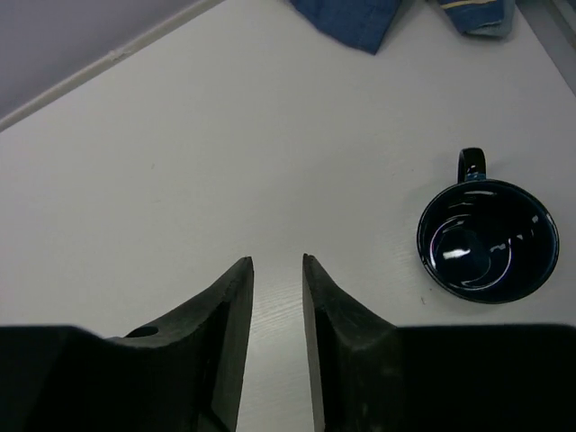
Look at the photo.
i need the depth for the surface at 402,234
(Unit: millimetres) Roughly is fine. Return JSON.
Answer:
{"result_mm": 347}
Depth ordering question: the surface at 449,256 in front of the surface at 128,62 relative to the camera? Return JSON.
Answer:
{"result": true}
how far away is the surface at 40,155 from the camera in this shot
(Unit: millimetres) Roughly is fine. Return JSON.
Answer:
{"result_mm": 549}
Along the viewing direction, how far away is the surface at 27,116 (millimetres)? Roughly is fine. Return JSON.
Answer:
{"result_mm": 588}
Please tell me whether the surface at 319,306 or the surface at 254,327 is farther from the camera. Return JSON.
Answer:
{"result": "surface at 254,327"}
